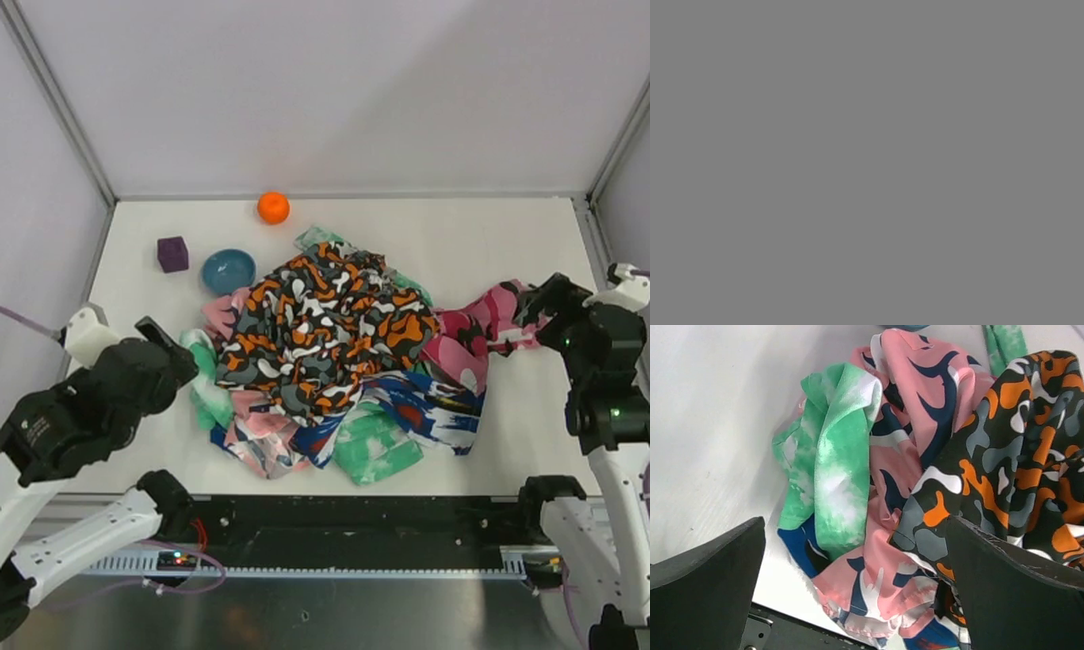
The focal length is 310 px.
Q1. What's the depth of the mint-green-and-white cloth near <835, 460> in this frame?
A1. The camera is separated from the mint-green-and-white cloth near <835, 460> by 266 mm.

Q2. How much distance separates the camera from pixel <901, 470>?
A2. From the lens, pixel <901, 470> is about 289 mm away.

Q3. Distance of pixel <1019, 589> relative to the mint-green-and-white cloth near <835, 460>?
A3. The mint-green-and-white cloth near <835, 460> and pixel <1019, 589> sit about 201 mm from each other.

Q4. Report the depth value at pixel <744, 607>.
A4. From the viewpoint of this photo, pixel <744, 607> is 121 mm away.

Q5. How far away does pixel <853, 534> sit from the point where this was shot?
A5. From where the picture was taken, pixel <853, 534> is about 293 mm away.

